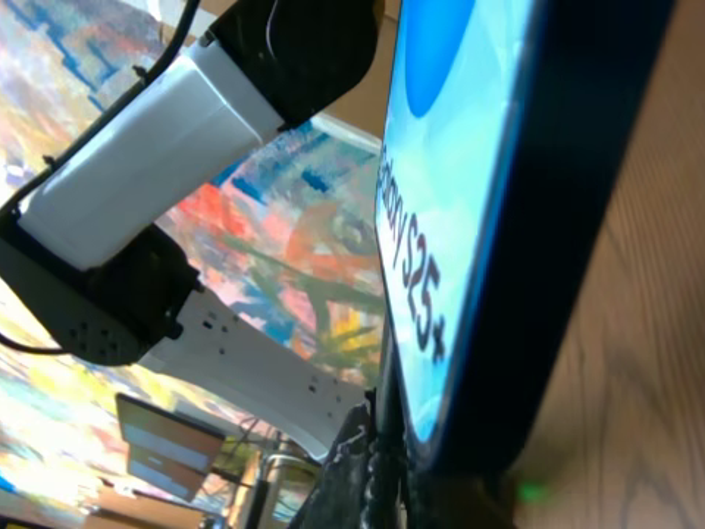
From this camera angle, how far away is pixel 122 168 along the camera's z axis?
26.2 centimetres

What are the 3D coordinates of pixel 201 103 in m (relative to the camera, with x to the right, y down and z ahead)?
(-0.072, -0.077, 0.232)

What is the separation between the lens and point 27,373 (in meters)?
2.05

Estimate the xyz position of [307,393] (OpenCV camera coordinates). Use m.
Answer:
(-0.038, 0.110, 0.412)

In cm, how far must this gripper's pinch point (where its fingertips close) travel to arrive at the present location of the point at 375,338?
128.6

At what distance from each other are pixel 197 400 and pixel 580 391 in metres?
1.52

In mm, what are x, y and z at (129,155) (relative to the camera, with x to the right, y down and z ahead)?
(-117, -58, 256)

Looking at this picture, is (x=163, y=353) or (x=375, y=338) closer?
(x=163, y=353)

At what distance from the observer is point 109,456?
2.63 m

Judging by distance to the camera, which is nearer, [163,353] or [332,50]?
[332,50]

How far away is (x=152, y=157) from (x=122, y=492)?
3493 millimetres

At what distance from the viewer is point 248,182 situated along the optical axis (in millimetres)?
1031

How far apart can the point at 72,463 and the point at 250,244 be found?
8.176 ft

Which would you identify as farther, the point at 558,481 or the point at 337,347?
the point at 337,347

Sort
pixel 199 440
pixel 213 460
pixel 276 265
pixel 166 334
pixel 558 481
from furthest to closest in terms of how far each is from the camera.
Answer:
pixel 213 460 > pixel 199 440 > pixel 276 265 > pixel 558 481 > pixel 166 334

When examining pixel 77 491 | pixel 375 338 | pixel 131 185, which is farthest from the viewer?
pixel 77 491

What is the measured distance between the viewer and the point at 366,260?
3.752 ft

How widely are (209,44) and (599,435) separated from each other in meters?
0.39

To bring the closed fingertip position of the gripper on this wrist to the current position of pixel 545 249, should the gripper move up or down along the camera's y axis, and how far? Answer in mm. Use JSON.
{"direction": "up", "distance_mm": 36}

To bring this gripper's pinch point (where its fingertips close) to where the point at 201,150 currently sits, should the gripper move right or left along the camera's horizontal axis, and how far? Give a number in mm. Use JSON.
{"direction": "left", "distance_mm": 83}

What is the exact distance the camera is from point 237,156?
252 millimetres

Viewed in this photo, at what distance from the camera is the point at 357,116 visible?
84.3cm

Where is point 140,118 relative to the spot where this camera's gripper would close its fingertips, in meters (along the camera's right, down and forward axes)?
(-0.111, -0.108, 0.149)

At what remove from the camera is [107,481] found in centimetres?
298.5

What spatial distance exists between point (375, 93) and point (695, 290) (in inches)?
23.51

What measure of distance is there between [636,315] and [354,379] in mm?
1241

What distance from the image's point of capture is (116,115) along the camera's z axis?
0.25 metres
